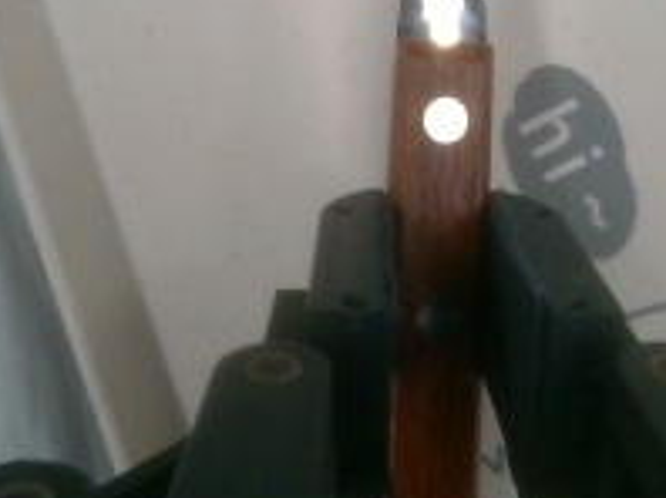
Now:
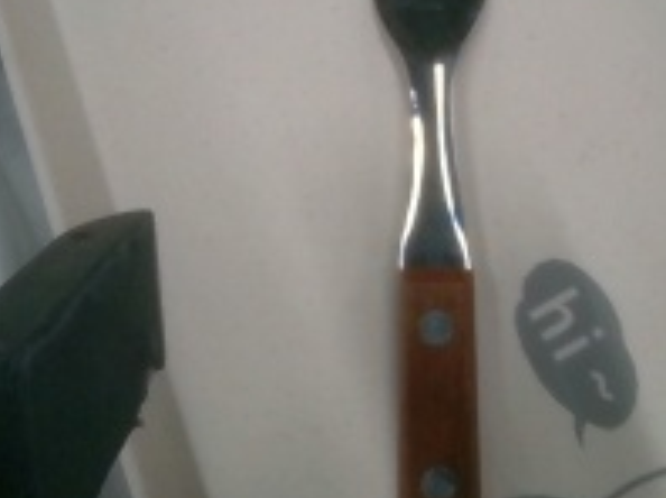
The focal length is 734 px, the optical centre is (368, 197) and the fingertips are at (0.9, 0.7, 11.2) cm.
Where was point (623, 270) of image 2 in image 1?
[633, 83]
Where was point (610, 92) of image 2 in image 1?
out of view
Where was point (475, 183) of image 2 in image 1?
out of view
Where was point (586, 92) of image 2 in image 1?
out of view
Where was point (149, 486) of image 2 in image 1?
[68, 264]
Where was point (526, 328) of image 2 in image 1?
[514, 143]
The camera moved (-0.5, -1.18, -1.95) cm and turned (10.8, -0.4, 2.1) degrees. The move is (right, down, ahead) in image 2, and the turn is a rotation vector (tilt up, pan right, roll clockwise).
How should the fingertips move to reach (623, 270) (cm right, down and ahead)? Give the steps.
Match in image 1: (633, 83)
Lens distortion: small
Corrected for the turn = (633, 83) rotated by (-10.8, 0.4, -2.1) degrees = (634, 213)
Disparity in y = 213 - 270 = -57 px
Pixels from centre = 213 - 197 = 16 px
Depth = (focal length * move down - pixels from centre * move ahead) / disparity = (734 * (-1.18) - 16 * (-1.95)) / (-57) = (-866.12 - (-31.2)) / (-57) = -834.92 / (-57) = 14.6 cm
Right of the camera = (x - centre x) * depth / focal length = (623 - 368) * 14.6 / 734 = 5.1 cm
Down from the camera = (y - centre y) * depth / focal length = (270 - 197) * 14.6 / 734 = 1.5 cm
From the fingertips = (right, down, depth) - fingertips = (5.1, 1.5, 14.6) - (0.9, 0.7, 11.2) = (4.2, 0.8, 3.4) cm
Would closing now pinch that exact spot? no
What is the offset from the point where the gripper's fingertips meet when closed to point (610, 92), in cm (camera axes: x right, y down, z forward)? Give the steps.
Match in image 1: out of view, so can't triangulate
Depth by eye ≈ 14.3 cm
Right of the camera = (x - centre x) * depth / focal length = (610 - 368) * 14.3 / 734 = 4.7 cm
Down from the camera = (y - centre y) * depth / focal length = (92 - 197) * 14.3 / 734 = -2.0 cm
From the fingertips = (right, down, depth) - fingertips = (4.7, -2.0, 14.3) - (0.9, 0.7, 11.2) = (3.8, -2.7, 3.1) cm
Would closing now pinch that exact spot? no
